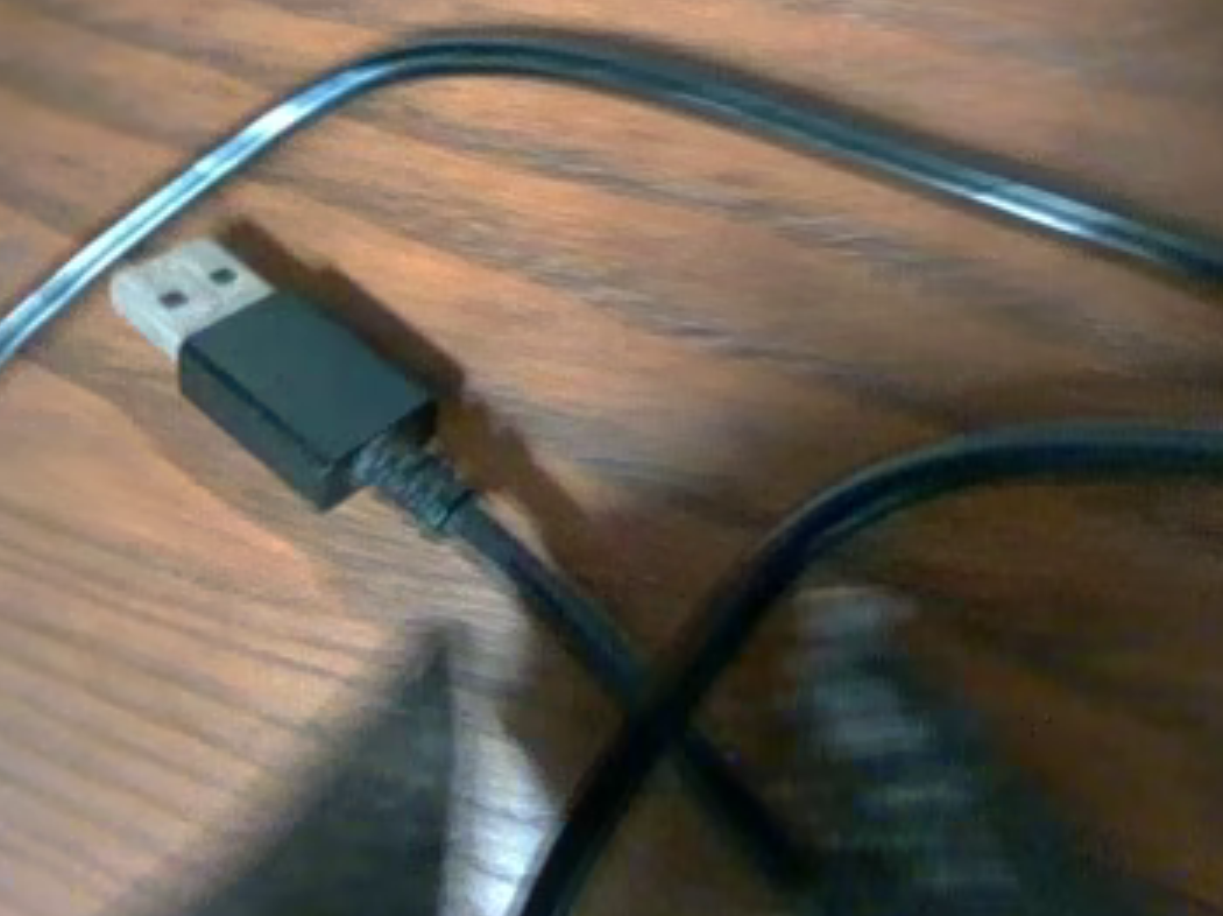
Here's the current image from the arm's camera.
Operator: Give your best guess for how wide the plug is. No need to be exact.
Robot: ~15 mm.
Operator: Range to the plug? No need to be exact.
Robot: ~105 mm.
